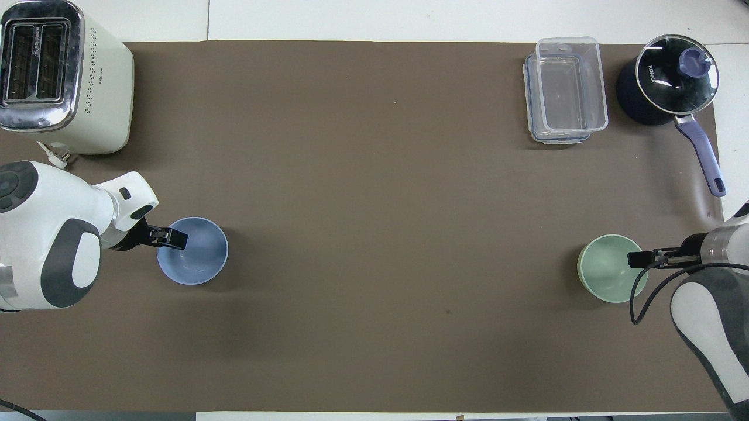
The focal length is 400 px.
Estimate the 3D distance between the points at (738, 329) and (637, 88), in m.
0.569
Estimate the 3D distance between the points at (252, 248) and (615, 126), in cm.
83.2
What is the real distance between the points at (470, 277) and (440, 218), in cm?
13.8
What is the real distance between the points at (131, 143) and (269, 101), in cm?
31.1
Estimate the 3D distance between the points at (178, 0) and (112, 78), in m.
0.257
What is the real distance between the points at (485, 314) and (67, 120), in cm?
87.1
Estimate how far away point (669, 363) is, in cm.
81.6
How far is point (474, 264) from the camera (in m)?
0.847
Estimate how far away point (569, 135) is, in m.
0.870
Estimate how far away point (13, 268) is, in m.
0.455
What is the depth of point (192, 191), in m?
0.856
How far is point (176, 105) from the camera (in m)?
0.884
